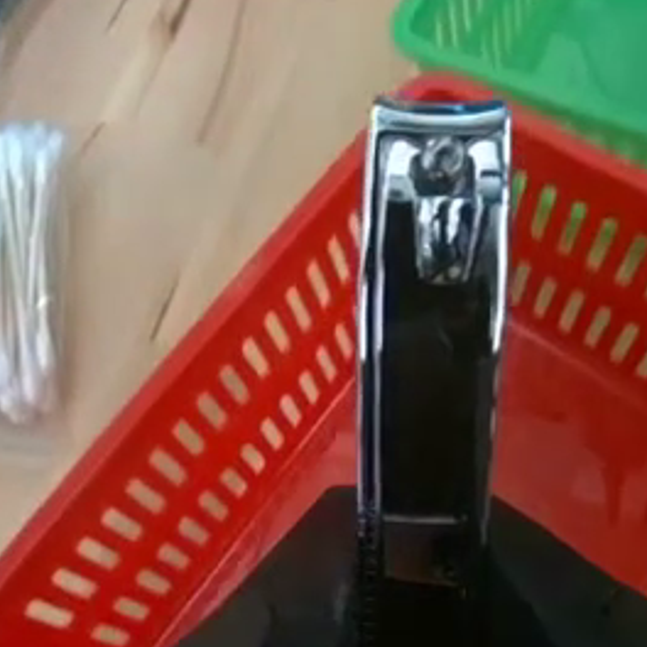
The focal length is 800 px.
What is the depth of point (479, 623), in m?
0.085
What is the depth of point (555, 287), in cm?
18.4
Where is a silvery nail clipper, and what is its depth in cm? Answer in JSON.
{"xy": [437, 177], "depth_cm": 7.4}
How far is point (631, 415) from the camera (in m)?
0.190
